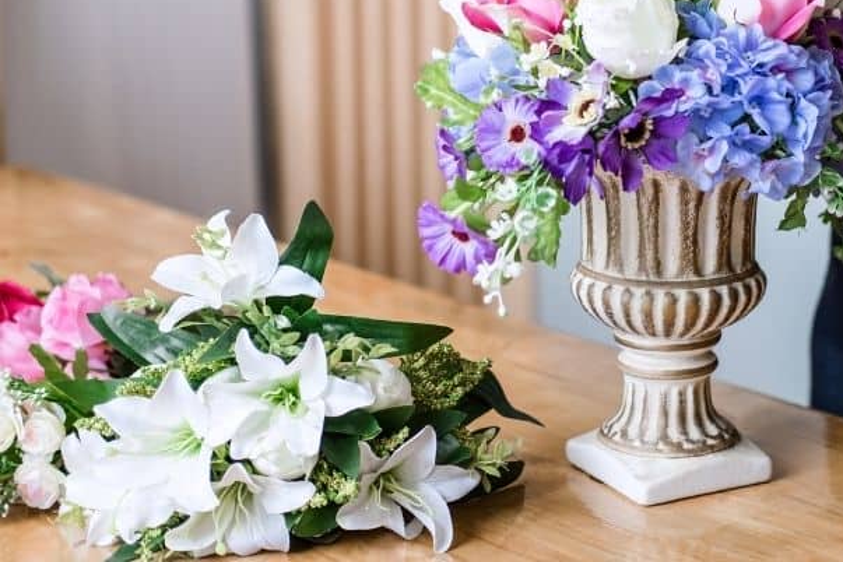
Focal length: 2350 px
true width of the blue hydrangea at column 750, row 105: 0.1 m
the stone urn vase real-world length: 0.2 m
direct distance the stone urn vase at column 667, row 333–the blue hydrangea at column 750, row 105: 0.2 m
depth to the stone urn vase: 1.4 m
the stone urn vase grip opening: 0.1 m
